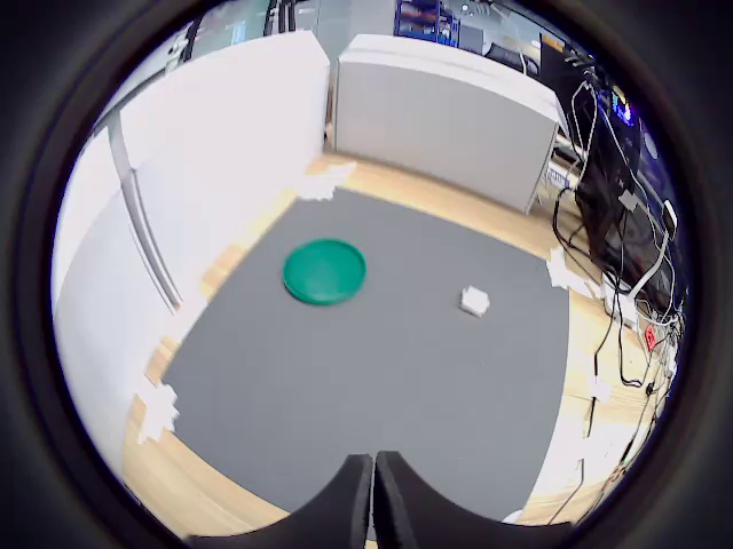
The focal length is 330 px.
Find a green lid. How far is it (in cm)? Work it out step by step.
Position in the image: (324, 273)
Endpoints: (284, 272), (364, 272)
Apparent size = 364 - 284 = 80 px
Physical size ~ 8.4 cm
Depth = focal length * physical size / apparent size = 330 * 8.4 / 80 = 34.6 cm
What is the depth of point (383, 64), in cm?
34.5
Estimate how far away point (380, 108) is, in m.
0.414
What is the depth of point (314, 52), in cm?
32.3
